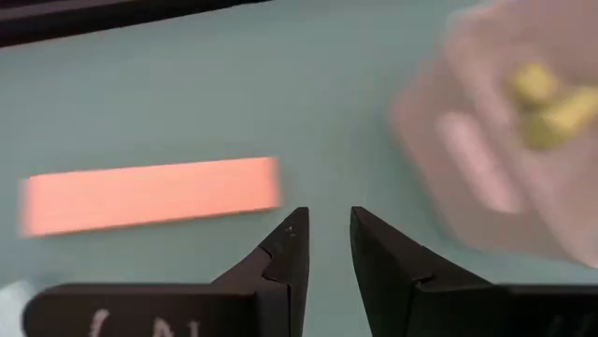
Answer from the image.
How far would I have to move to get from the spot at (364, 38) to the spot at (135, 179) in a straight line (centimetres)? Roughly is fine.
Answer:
18 cm
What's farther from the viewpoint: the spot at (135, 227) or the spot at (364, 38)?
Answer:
the spot at (364, 38)
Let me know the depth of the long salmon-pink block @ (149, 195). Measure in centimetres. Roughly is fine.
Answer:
16 cm
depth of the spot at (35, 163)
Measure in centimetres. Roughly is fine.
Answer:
16 cm
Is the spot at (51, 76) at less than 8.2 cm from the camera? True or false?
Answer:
false
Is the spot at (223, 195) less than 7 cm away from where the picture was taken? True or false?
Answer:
false
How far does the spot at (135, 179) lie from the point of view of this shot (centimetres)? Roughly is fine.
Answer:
16 cm
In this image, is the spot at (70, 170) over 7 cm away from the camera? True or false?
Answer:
true
